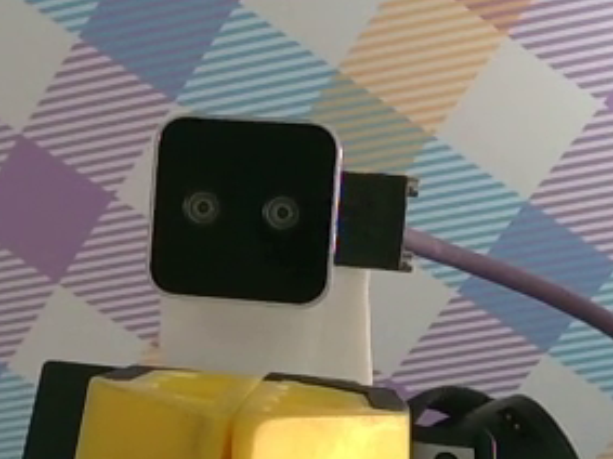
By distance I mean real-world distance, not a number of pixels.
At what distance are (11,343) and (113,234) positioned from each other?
12.9cm

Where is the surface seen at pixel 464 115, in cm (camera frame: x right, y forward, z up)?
(11.6, 65.1, 8.4)

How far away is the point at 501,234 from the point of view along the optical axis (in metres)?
0.671

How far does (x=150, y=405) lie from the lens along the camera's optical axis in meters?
0.112

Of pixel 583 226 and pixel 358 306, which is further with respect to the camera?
pixel 583 226

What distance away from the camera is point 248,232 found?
0.191 m

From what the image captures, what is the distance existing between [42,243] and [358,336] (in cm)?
51.7

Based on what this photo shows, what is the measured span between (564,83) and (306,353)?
50.4 cm

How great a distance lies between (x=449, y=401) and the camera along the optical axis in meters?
0.281

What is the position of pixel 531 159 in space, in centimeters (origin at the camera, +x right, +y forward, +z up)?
(16.7, 65.8, 5.2)

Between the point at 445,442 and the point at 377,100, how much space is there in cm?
47.8

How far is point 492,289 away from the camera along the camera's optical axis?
2.232 feet

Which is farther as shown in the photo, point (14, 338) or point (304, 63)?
point (14, 338)

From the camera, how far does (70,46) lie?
0.637 meters

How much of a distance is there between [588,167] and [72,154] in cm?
39.2

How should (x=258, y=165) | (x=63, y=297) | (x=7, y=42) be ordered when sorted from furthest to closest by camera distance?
(x=63, y=297) > (x=7, y=42) > (x=258, y=165)

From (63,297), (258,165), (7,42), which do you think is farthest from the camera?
(63,297)

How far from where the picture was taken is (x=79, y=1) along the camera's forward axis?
24.82 inches

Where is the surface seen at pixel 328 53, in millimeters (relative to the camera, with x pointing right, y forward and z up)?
(15, 640, 131)

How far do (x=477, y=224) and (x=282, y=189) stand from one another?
0.495 meters

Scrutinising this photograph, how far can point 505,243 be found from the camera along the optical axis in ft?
2.204

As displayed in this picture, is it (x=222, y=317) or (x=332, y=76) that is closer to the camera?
(x=222, y=317)

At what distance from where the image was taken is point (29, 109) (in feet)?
2.122
